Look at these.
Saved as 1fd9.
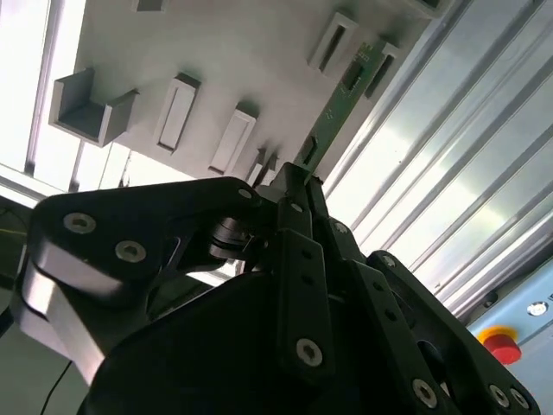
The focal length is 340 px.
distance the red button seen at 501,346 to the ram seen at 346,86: 11.6 inches
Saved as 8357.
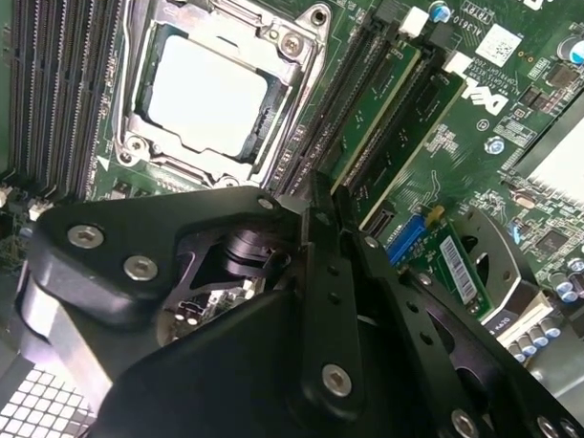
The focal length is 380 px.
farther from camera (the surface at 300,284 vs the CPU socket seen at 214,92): The CPU socket seen at 214,92
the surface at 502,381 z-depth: 3.6 inches
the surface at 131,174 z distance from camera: 7.4 inches
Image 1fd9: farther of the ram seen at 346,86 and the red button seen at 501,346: The red button
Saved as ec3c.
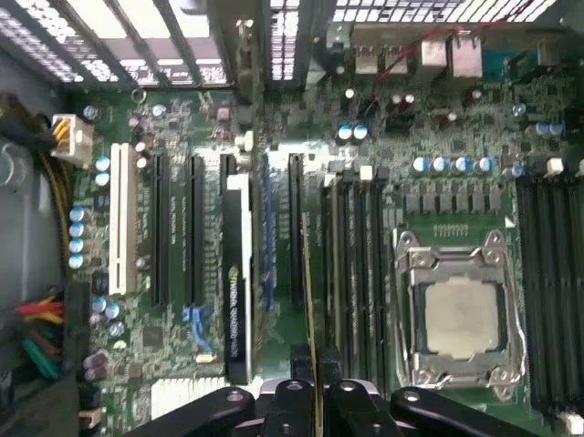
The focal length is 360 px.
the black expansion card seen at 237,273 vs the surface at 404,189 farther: The surface at 404,189
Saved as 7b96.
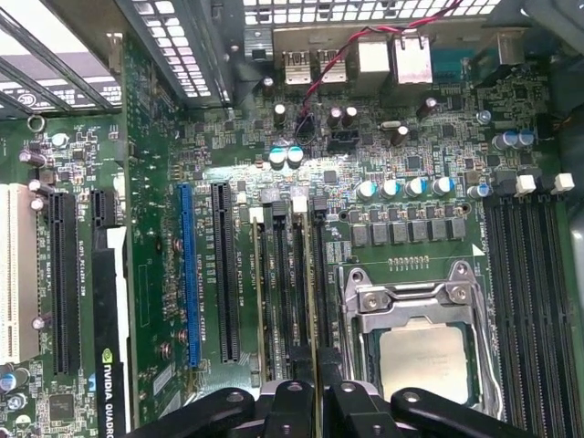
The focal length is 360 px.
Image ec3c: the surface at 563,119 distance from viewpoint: 9.1 inches
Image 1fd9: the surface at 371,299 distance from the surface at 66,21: 10.7 inches
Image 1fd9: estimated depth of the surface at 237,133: 10.0 inches
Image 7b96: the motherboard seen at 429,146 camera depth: 7.7 inches
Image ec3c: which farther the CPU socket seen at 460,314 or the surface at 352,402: The CPU socket seen at 460,314
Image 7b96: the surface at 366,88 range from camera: 7.3 inches
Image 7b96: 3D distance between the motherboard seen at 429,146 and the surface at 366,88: 1.8 inches
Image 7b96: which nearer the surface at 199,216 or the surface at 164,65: The surface at 164,65
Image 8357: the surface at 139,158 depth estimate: 7.1 inches
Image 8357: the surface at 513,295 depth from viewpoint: 4.9 inches
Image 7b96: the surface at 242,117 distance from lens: 7.7 inches
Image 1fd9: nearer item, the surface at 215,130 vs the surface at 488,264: The surface at 215,130
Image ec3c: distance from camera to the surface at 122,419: 8.2 inches
